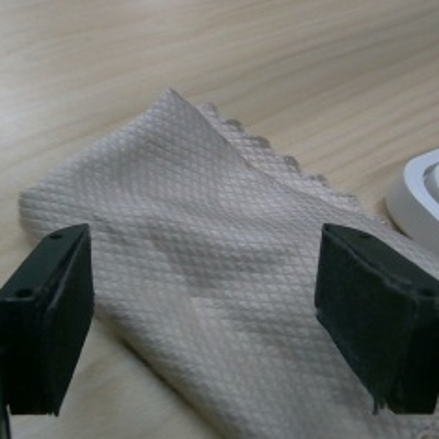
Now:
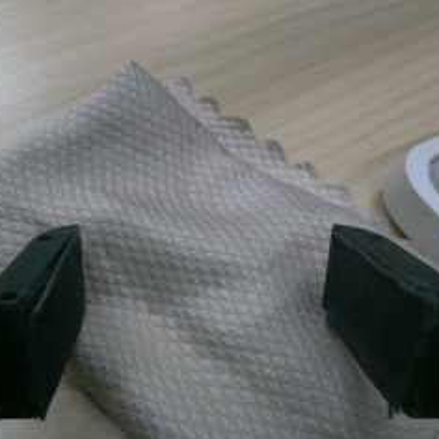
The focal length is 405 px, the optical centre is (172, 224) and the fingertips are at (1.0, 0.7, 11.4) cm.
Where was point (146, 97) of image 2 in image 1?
[183, 119]
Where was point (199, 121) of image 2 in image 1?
[227, 140]
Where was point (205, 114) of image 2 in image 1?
[230, 134]
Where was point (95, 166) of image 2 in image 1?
[141, 176]
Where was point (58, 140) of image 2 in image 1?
[112, 153]
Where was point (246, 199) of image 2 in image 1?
[268, 206]
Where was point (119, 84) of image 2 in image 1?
[162, 108]
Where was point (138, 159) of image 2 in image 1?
[176, 170]
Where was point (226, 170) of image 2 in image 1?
[250, 181]
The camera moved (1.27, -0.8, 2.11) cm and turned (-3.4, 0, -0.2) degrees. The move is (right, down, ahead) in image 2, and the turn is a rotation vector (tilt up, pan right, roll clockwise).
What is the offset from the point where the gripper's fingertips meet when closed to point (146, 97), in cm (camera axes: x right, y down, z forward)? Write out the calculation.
In image 1: (183, 119)
Lens distortion: small
With the camera's turn undone = (183, 119) rotated by (3.4, 0, 0.2) degrees = (184, 93)
Disparity in x = 184 − 146 = 38 px
Pixels from centre = 184 − 172 = 12 px
Depth = (focal length × move right − pixels from centre × move ahead) ÷ disparity = (405 × 1.27 − 12 × 2.11) ÷ 38 = (514.35 − 25.32) ÷ 38 = 489.03 ÷ 38 = 12.9 cm
Right of the camera = (x − centre x) × depth ÷ focal length = (146 − 172) × 12.9 ÷ 405 = -0.8 cm
Down from the camera = (y − centre y) × depth ÷ focal length = (97 − 224) × 12.9 ÷ 405 = -4.0 cm
From the fingertips = (right, down, depth) − fingertips = (-0.8, -4.0, 12.9) − (1.0, 0.7, 11.4) = (-1.8, -4.7, 1.5) cm
Between the fingers? no
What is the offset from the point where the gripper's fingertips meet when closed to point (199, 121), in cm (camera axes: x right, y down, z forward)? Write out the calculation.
In image 1: (227, 140)
Lens distortion: small
With the camera's turn undone = (227, 140) rotated by (3.4, 0, 0.2) degrees = (228, 115)
Disparity in x = 228 − 199 = 29 px
Pixels from centre = 228 − 172 = 56 px
Depth = (focal length × move right − pixels from centre × move ahead) ÷ disparity = (405 × 1.27 − 56 × 2.11) ÷ 29 = (514.35 − 118.16) ÷ 29 = 396.19 ÷ 29 = 13.7 cm
Right of the camera = (x − centre x) × depth ÷ focal length = (199 − 172) × 13.7 ÷ 405 = 0.9 cm
Down from the camera = (y − centre y) × depth ÷ focal length = (121 − 224) × 13.7 ÷ 405 = -3.5 cm
From the fingertips = (right, down, depth) − fingertips = (0.9, -3.5, 13.7) − (1.0, 0.7, 11.4) = (-0.1, -4.2, 2.3) cm
Between the fingers? no
